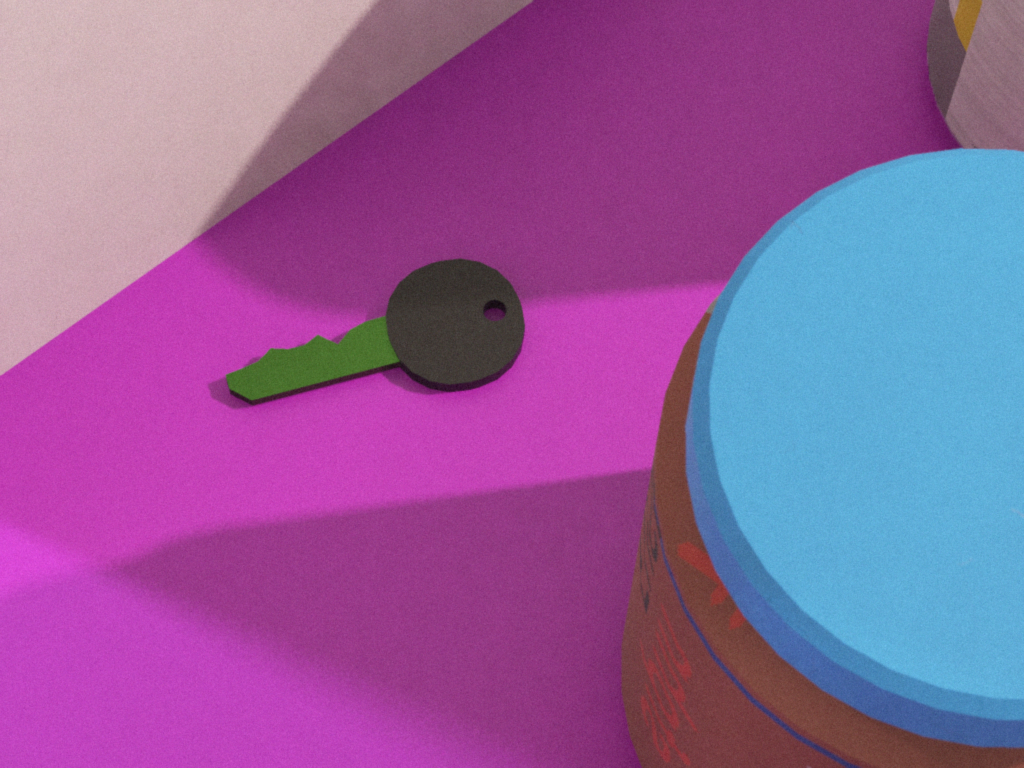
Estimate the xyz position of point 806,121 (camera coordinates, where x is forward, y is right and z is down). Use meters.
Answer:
(0.493, 0.051, -0.046)

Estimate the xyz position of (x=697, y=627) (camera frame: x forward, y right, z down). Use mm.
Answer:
(365, 24, 31)

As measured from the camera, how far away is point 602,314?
0.477m

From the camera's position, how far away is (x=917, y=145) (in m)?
0.492

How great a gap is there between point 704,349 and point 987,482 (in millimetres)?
39

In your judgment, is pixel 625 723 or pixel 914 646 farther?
pixel 625 723

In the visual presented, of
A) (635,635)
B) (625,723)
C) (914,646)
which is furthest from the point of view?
(625,723)

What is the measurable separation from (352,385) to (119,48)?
0.262 feet

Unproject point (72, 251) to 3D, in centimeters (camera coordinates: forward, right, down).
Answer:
(45.4, -7.1, -2.1)

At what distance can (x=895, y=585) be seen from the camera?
34.4cm

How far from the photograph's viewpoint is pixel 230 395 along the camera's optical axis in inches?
18.48

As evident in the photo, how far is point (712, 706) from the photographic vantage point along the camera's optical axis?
0.378 m

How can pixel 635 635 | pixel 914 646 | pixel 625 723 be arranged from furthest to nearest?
pixel 625 723 > pixel 635 635 > pixel 914 646

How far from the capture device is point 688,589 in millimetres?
363

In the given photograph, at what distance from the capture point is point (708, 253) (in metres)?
0.482

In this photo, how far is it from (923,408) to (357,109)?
0.163 m

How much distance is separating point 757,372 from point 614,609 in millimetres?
108

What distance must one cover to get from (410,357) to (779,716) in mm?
130

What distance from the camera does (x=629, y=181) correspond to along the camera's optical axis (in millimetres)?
488

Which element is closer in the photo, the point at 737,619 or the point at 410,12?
the point at 737,619

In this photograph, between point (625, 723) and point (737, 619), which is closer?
point (737, 619)

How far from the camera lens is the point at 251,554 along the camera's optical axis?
458 mm

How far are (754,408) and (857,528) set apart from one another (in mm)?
20
